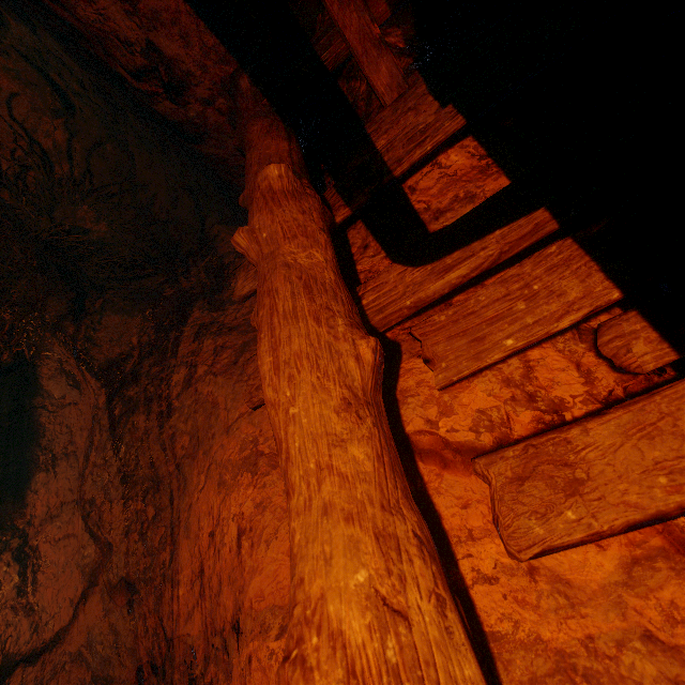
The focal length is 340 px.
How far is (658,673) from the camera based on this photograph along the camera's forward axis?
2.24ft

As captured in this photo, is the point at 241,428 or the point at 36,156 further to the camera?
the point at 36,156

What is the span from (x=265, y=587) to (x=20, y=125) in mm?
3273

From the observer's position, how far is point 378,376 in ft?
3.46

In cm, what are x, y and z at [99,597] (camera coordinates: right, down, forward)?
(-164, 172, 231)

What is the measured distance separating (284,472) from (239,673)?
1.08 metres

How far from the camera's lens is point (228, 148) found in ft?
9.43

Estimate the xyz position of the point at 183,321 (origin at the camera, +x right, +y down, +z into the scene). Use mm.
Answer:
(-1335, -175, 2877)

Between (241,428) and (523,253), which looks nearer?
(523,253)

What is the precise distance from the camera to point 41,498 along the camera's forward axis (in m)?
3.12

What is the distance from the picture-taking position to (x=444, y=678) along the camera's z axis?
2.07 feet

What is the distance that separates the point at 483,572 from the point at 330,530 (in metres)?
0.45

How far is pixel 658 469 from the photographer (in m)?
0.75

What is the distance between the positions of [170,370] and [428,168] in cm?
222

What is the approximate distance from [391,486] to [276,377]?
1.41 feet

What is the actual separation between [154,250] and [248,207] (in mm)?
2023

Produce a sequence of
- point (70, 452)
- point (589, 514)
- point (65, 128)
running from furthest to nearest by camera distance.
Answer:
1. point (70, 452)
2. point (65, 128)
3. point (589, 514)

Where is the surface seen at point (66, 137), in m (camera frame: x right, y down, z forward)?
(-2.01, -1.50, 2.50)

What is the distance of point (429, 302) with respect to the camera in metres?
1.27

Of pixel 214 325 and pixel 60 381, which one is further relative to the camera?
pixel 60 381

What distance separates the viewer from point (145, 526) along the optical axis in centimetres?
225

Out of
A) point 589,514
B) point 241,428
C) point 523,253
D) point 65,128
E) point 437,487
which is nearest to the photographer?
point 589,514

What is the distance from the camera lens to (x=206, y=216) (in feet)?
10.7
